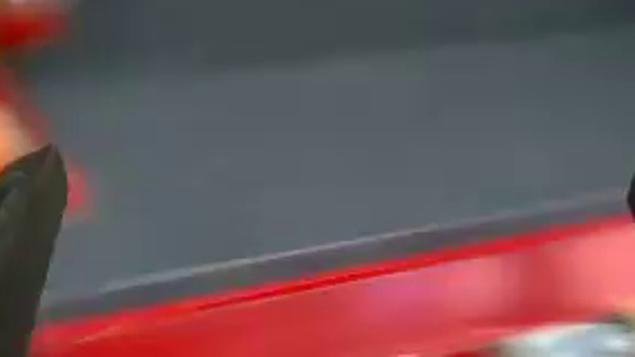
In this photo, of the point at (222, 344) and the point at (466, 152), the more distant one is the point at (466, 152).
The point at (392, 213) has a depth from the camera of 11.2 inches.
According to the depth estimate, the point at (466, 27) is 15.4 inches from the camera.
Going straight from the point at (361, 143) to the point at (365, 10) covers 4.4 inches.
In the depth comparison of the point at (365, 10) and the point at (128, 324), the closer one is the point at (128, 324).
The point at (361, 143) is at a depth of 12.4 inches.
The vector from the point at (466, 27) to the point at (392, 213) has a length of 5.9 inches.
